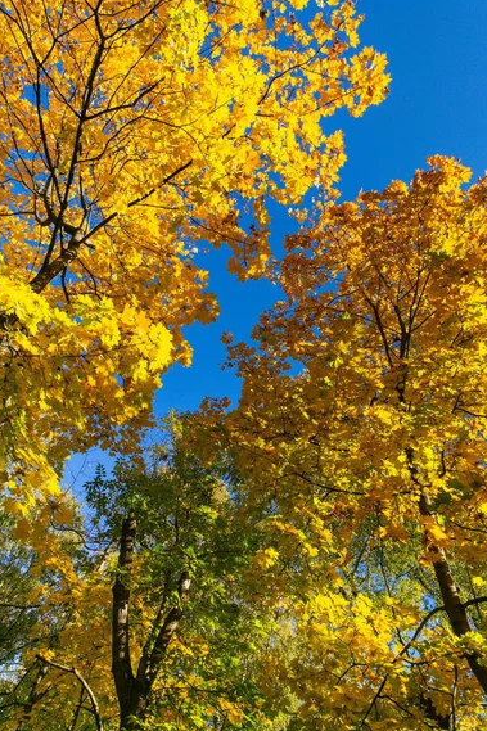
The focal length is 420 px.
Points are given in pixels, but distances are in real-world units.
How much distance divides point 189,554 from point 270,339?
2843mm

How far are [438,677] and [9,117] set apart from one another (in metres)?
5.84

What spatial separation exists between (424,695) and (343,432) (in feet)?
7.41

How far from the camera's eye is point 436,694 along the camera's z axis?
145 inches

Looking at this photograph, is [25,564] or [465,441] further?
[25,564]

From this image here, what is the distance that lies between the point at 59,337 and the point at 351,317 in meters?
3.68

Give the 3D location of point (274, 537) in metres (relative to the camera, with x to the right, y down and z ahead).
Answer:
(0.36, 2.00, 4.96)

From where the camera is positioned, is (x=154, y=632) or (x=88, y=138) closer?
(x=88, y=138)

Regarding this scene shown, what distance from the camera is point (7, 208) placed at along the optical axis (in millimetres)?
4345

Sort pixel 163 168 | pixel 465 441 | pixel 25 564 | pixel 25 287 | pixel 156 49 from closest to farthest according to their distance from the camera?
pixel 25 287
pixel 156 49
pixel 163 168
pixel 465 441
pixel 25 564

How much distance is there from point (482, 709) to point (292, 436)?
10.2ft

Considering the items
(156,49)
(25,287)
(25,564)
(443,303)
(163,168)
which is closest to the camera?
(25,287)

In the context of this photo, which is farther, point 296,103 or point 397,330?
point 397,330

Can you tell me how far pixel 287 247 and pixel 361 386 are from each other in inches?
84.6

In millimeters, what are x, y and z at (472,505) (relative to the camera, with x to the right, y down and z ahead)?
(2073, 1269, 3878)

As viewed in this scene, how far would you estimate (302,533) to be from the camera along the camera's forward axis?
4.54 m

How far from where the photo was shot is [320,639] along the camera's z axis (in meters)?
3.76

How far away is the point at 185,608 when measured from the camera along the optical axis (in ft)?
20.4

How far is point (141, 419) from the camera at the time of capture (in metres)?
5.25

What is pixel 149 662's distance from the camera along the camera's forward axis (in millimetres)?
6172

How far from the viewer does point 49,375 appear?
87.8 inches

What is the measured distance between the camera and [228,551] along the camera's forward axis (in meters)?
5.93

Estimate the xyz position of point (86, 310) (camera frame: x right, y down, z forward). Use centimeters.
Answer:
(-80, -28, 215)
